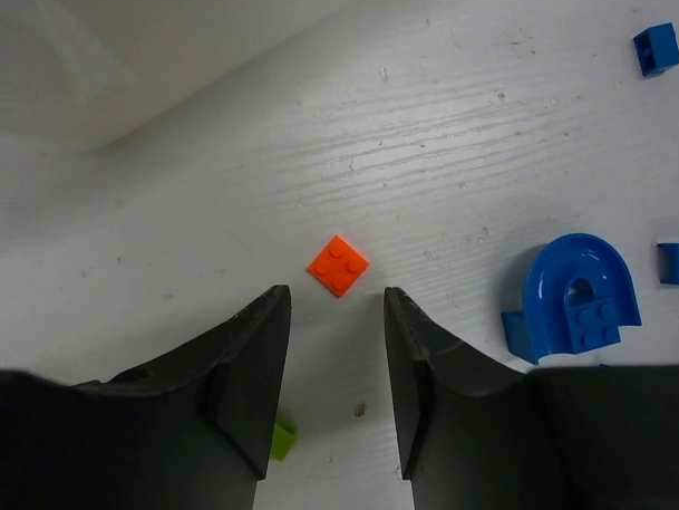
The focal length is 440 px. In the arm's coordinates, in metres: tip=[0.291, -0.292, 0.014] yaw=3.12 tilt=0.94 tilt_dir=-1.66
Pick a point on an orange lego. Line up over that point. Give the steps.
Orange lego: at (338, 267)
Where the gripper would land: (341, 295)
Offset right in the picture ≈ -0.001 m
Offset up in the picture ≈ 0.010 m
Picture right, in the arm's axes = (cos(yaw), sin(yaw)) = (cos(3.12), sin(3.12)) = (-1.000, 0.022)
Picture up, in the arm's axes = (-sin(yaw), cos(yaw)) = (-0.022, -1.000)
Move = offset right × picture right + offset up × picture up = -0.001 × (-1.000, 0.022) + 0.010 × (-0.022, -1.000) = (0.001, -0.010) m
Goal = tip + move = (0.291, -0.292) + (0.001, -0.010) = (0.292, -0.302) m
Distance to move = √(0.001² + (-0.010)²) = 0.010 m
Lined up before moving (within 0.02 m)? 0.010 < 0.02, so yes
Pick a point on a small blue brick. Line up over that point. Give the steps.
Small blue brick: at (658, 47)
Where the gripper would land: (341, 295)
Offset right in the picture ≈ 0.119 m
Offset up in the picture ≈ 0.091 m
Picture right, in the arm's axes = (cos(yaw), sin(yaw)) = (cos(3.12), sin(3.12)) = (-1.000, 0.022)
Picture up, in the arm's axes = (-sin(yaw), cos(yaw)) = (-0.022, -1.000)
Move = offset right × picture right + offset up × picture up = 0.119 × (-1.000, 0.022) + 0.091 × (-0.022, -1.000) = (-0.121, -0.088) m
Goal = tip + move = (0.291, -0.292) + (-0.121, -0.088) = (0.170, -0.380) m
Distance to move = √((-0.121)² + (-0.088)²) = 0.150 m
Lined up before moving (within 0.02 m)? 0.150 ≥ 0.02, so no
